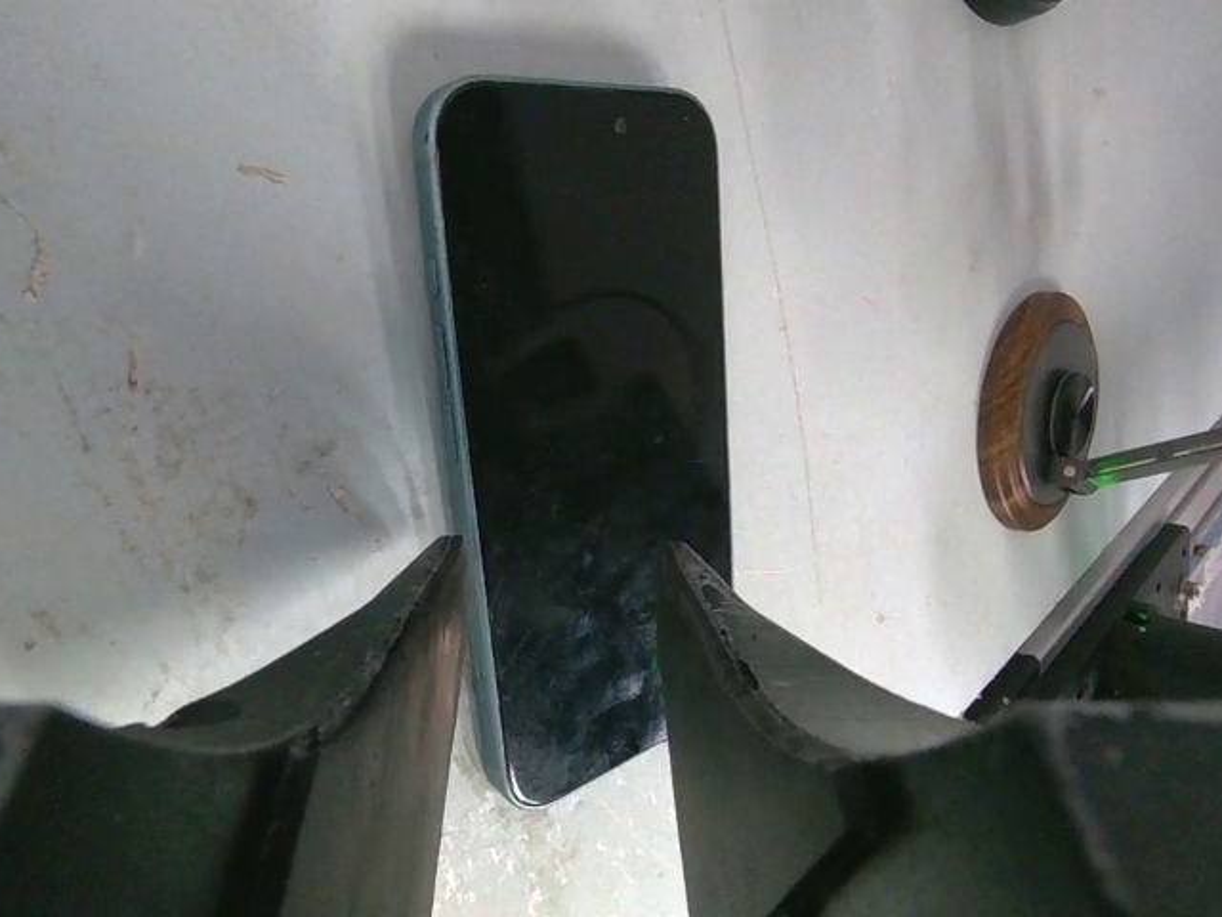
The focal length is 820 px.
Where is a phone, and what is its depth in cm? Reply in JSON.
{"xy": [568, 170], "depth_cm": 16.0}
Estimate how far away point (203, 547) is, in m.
0.13
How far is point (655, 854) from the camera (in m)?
0.21
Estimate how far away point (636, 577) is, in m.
0.19
